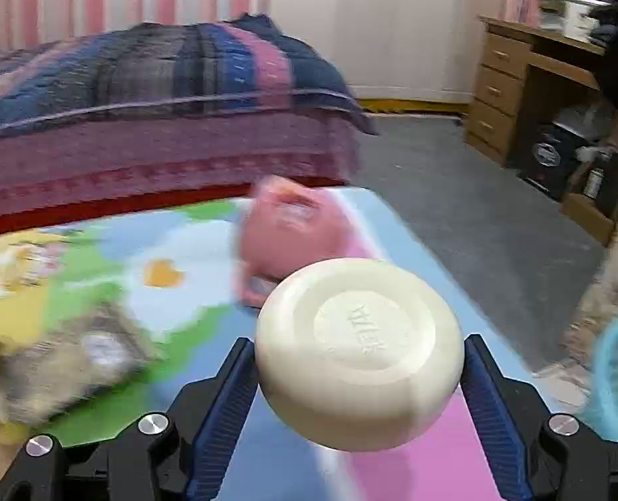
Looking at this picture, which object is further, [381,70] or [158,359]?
[381,70]

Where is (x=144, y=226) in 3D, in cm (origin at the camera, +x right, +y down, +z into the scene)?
(-16.4, -2.3, 38.6)

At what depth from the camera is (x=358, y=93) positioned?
7.959 ft

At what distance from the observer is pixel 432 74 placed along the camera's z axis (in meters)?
2.443

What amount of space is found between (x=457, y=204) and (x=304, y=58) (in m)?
0.849

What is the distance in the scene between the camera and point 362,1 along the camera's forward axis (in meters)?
2.092

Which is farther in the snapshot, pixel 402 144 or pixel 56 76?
pixel 402 144

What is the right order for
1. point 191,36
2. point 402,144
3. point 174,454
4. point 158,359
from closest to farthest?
point 174,454 < point 158,359 < point 191,36 < point 402,144

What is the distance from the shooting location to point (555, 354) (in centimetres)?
90.4

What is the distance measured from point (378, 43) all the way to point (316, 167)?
1.622 metres

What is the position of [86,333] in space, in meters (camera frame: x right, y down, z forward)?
(-0.157, 0.057, 0.254)

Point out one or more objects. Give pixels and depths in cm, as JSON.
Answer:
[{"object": "cream round soap bar", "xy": [358, 353], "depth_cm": 9.9}]

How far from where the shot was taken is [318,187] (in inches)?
44.35

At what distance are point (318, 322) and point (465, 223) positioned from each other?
1.432 meters

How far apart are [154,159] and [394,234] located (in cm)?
78.2

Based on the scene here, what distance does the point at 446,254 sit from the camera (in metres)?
1.255

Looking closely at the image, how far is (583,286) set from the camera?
1129mm

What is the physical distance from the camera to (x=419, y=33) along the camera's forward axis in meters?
2.263
